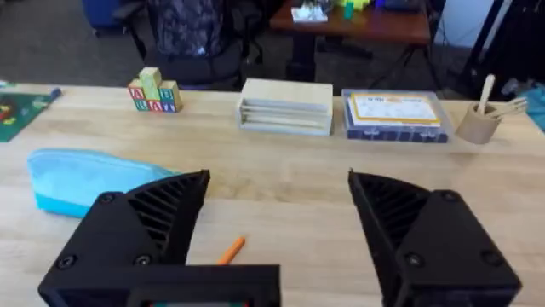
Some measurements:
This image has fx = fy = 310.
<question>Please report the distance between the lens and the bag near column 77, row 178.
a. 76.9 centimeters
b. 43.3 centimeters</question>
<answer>b</answer>
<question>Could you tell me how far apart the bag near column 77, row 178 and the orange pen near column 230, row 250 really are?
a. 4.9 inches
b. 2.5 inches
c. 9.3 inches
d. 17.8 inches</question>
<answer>c</answer>
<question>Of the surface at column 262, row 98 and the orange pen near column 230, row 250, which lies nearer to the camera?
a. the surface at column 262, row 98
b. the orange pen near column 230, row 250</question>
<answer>b</answer>
